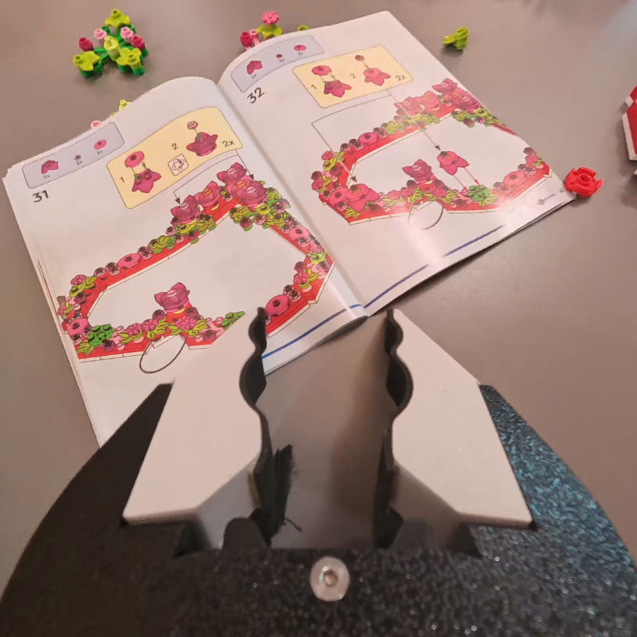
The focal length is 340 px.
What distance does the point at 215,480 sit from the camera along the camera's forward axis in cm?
6.5

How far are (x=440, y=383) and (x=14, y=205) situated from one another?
0.753 ft

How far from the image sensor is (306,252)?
0.163m

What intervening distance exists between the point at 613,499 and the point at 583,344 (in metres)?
0.063

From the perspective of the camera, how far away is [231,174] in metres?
0.182

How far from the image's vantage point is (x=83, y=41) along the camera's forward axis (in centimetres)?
22.2

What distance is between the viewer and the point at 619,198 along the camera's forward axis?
0.172 meters

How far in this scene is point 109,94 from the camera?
0.215 meters

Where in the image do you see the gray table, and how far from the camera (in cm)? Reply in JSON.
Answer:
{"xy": [532, 356], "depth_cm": 14.4}

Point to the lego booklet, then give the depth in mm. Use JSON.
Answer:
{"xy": [229, 213], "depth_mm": 173}

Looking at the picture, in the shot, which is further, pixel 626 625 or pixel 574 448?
pixel 574 448

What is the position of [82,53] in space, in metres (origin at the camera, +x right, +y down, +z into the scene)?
(-0.140, -0.155, 0.217)

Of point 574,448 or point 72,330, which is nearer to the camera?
point 574,448

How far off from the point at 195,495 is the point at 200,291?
0.367 ft

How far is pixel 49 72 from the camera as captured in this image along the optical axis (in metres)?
0.224

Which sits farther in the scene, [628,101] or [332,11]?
[332,11]

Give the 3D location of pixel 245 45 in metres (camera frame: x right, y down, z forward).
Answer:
(-0.044, -0.165, 0.223)

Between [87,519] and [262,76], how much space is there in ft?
0.741

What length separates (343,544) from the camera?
4.76 inches
